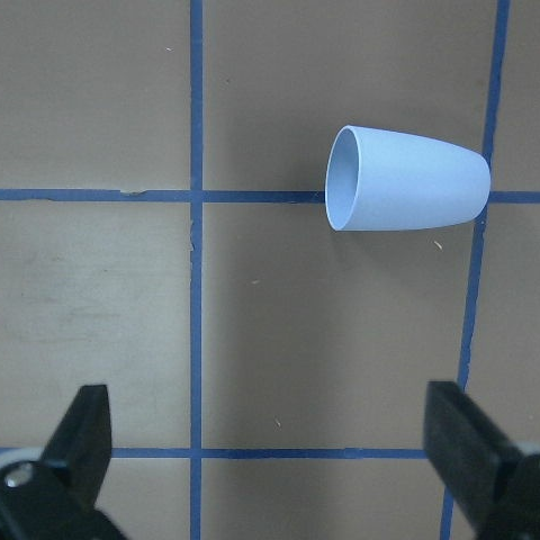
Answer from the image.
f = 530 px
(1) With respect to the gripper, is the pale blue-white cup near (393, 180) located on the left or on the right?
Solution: right
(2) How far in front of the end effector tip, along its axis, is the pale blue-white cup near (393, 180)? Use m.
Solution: 0.220 metres
